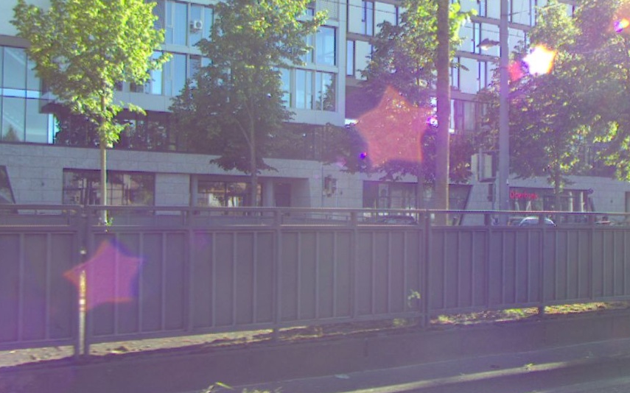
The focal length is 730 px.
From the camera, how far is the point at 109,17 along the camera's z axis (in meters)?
15.3

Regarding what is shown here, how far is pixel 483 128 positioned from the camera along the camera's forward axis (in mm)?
43465

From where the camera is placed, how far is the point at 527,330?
6.55 m

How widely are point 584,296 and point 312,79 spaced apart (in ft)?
132

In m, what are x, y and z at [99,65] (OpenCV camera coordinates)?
(-4.88, -2.86, 16.14)

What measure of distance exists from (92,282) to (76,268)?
20 cm

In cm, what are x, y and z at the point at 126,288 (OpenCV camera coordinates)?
(-127, 60, 483)

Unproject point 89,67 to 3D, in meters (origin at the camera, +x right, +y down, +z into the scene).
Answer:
(-5.12, -2.83, 16.23)

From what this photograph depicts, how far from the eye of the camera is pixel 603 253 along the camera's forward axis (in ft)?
24.2

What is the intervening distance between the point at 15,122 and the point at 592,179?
48117mm

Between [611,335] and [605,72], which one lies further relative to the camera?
[605,72]

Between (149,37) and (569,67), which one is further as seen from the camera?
(569,67)

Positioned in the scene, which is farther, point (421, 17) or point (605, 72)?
point (605, 72)

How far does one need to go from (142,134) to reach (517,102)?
879 inches

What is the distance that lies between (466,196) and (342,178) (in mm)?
11784

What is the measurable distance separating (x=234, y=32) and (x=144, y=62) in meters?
11.6

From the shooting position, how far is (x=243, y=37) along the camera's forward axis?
2876cm

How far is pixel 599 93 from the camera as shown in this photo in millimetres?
25342

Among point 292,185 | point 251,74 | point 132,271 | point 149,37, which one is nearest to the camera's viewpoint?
point 132,271

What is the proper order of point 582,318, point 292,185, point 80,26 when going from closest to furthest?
point 582,318 < point 80,26 < point 292,185

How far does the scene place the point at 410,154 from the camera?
37.4 m

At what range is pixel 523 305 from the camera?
277 inches

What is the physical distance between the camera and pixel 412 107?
37610 millimetres
